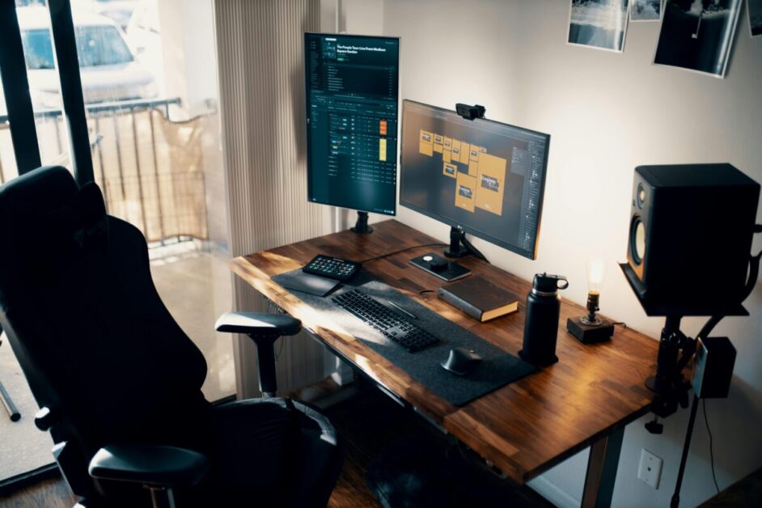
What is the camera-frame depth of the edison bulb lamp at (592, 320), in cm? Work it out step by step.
Opposite edges: (590, 261), (605, 342)
True size across the view ~ 24.7 cm
Size in pixels = sqrt((605 - 590)**2 + (342 - 261)**2) = 82 px
Focal length ~ 740 px
Depth = focal length * true size / size in pixels = 740 * 24.7 / 82 = 222.9 cm
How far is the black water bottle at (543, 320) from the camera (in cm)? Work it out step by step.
Opposite edges: (550, 274), (537, 366)
True size across the view ~ 25.7 cm
Size in pixels = sqrt((550 - 537)**2 + (366 - 274)**2) = 93 px
Depth = focal length * true size / size in pixels = 740 * 25.7 / 93 = 204.5 cm
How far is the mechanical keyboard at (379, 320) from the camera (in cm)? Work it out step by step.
Opposite edges: (344, 291), (430, 347)
True size across the view ~ 31.7 cm
Size in pixels = sqrt((430 - 344)**2 + (347 - 291)**2) = 103 px
Depth = focal length * true size / size in pixels = 740 * 31.7 / 103 = 227.7 cm
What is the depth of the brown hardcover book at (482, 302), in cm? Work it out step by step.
Opposite edges: (449, 282), (509, 314)
True size across the view ~ 21.9 cm
Size in pixels = sqrt((509 - 449)**2 + (314 - 282)**2) = 68 px
Depth = focal length * true size / size in pixels = 740 * 21.9 / 68 = 238.3 cm
